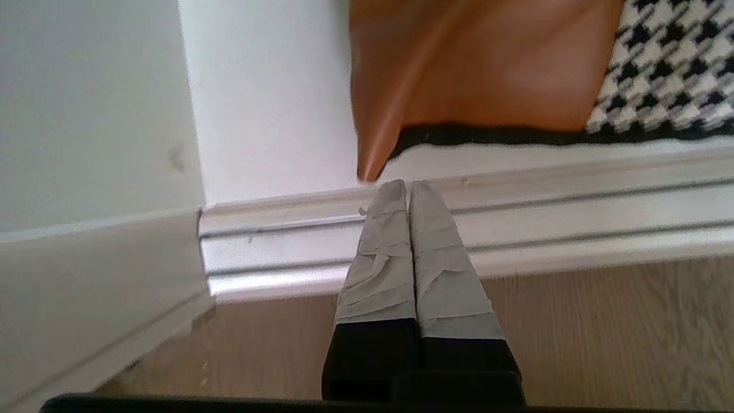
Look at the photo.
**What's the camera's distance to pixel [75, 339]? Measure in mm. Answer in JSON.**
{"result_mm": 237}

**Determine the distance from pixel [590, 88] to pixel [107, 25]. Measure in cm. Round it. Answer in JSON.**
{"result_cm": 34}

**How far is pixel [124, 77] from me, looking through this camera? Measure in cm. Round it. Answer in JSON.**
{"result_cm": 27}

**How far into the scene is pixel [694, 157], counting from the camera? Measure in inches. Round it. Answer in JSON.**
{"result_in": 15}

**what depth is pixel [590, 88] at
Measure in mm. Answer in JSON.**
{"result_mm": 265}

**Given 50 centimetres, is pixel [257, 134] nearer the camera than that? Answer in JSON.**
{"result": true}

